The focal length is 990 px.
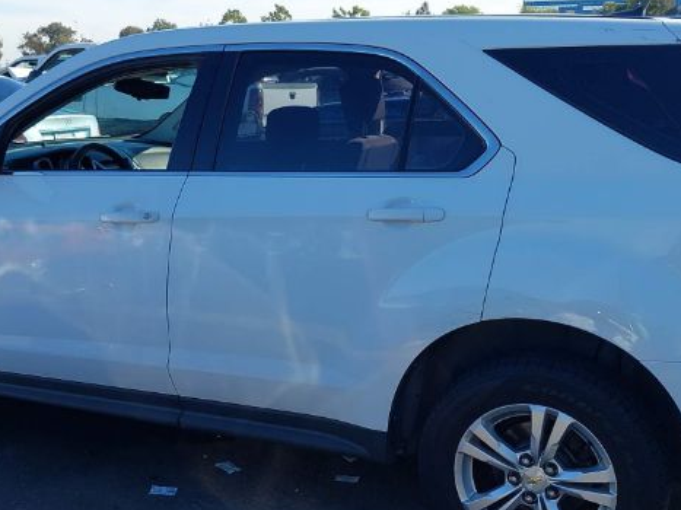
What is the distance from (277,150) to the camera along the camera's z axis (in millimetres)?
3797

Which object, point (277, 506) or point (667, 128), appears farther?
point (277, 506)

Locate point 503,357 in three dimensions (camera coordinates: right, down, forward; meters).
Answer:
(0.56, 0.36, 3.42)

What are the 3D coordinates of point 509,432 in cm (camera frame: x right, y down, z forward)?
(59, 62, 346)

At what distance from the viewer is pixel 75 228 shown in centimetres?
404

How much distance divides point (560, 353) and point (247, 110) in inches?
60.4

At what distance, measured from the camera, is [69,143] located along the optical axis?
502 centimetres

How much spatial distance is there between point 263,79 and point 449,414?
1.50m

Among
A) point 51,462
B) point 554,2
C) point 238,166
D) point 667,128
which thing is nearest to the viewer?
point 667,128

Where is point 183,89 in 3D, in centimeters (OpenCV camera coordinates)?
(-66, -69, 417)

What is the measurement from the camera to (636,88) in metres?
3.30

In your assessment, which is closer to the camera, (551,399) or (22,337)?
(551,399)

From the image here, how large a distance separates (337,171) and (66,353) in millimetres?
1451

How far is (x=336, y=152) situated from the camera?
3.69 meters

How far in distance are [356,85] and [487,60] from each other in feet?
1.67

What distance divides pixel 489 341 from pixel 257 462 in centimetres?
158

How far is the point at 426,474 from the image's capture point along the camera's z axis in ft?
11.6

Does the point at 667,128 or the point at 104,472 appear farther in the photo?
the point at 104,472

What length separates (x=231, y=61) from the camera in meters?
3.96

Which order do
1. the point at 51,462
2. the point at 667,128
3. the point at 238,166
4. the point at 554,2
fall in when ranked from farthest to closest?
the point at 554,2
the point at 51,462
the point at 238,166
the point at 667,128

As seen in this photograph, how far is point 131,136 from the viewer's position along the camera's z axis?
5.39 meters

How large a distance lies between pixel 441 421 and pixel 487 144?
0.97 metres

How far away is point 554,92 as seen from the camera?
3.38 m
